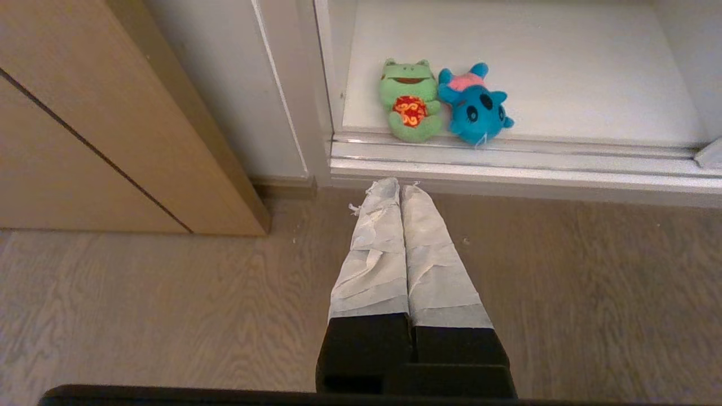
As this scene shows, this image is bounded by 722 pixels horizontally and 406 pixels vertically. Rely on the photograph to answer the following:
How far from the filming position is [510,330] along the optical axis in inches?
26.91

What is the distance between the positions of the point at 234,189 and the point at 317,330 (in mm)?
313

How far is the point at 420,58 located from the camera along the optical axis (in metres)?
0.87

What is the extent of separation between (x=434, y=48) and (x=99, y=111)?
28.79 inches

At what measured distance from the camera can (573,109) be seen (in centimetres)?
80.5

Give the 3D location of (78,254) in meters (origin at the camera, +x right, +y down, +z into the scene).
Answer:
(-0.605, 0.099, 0.779)

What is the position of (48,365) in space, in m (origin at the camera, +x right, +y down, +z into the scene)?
(-0.590, 0.298, 0.690)

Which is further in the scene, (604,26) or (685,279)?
(604,26)

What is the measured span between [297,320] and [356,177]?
31.3cm

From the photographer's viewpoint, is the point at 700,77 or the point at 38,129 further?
the point at 700,77

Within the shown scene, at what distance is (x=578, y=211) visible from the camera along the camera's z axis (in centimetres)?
78.7

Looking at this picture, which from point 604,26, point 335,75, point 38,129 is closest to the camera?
point 38,129

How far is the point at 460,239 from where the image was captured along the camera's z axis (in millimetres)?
764

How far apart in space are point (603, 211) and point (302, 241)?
2.128 feet

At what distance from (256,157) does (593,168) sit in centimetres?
67.5

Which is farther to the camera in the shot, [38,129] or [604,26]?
[604,26]

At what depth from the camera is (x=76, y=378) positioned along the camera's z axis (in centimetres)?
65.4

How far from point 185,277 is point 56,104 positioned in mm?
434

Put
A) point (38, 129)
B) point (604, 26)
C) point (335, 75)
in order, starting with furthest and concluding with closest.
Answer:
point (604, 26) → point (335, 75) → point (38, 129)

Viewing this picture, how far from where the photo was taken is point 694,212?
0.78 meters

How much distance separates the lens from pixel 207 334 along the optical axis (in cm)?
69.9

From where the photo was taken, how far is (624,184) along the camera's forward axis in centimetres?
74.2

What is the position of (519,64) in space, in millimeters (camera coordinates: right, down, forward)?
(374, -341, 862)
